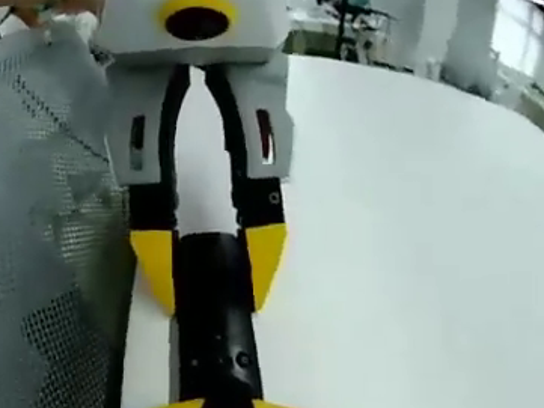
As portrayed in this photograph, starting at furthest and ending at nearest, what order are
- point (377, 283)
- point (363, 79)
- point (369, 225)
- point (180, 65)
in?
point (363, 79) → point (369, 225) → point (377, 283) → point (180, 65)

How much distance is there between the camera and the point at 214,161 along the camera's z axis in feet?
1.004

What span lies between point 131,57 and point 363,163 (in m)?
0.265

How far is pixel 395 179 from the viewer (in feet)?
1.063

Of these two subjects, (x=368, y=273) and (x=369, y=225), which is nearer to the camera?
(x=368, y=273)

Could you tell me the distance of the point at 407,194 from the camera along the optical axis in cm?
30.6

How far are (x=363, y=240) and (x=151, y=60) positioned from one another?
0.198m

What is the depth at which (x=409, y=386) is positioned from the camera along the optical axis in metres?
0.158

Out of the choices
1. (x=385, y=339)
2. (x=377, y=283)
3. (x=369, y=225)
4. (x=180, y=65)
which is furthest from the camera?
(x=369, y=225)

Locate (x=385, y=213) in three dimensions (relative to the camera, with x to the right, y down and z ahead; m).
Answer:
(0.103, 0.006, 0.278)

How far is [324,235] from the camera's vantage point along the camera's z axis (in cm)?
24.6

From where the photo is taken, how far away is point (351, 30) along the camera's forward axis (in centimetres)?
189.5

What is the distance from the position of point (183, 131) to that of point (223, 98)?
0.197 metres

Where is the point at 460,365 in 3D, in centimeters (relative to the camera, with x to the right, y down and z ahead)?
(13.5, 10.2, 17.0)

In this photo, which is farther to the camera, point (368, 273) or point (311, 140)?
point (311, 140)

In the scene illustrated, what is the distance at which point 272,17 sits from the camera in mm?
113

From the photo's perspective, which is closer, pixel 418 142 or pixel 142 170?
pixel 142 170

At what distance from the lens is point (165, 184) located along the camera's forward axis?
162 millimetres

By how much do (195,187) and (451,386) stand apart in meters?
0.254

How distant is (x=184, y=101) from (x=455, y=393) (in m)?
0.440

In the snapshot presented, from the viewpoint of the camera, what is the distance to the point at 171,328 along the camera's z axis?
0.167 metres

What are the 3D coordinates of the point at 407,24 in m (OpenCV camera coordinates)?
(1.134, -1.456, 2.112)

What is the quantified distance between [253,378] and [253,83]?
15.0 centimetres
